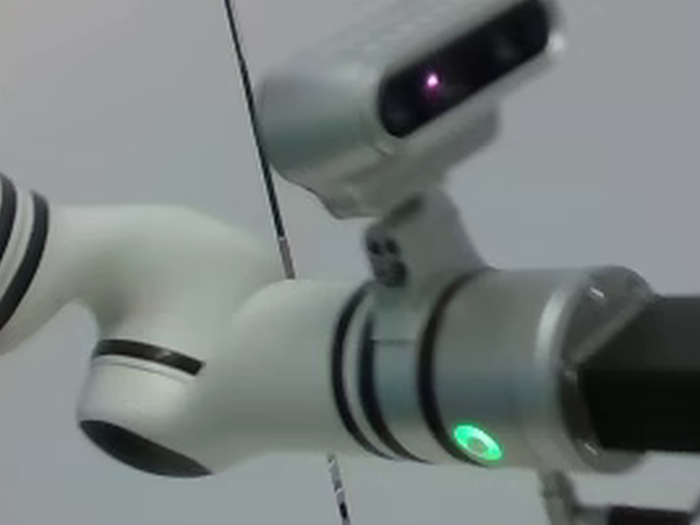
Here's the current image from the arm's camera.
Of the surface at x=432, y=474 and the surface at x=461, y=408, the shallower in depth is the surface at x=461, y=408.
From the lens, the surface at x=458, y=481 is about 84.9 cm away.
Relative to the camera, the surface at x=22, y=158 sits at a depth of 81.5 cm.
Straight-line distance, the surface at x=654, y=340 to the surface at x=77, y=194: 43.9 cm.
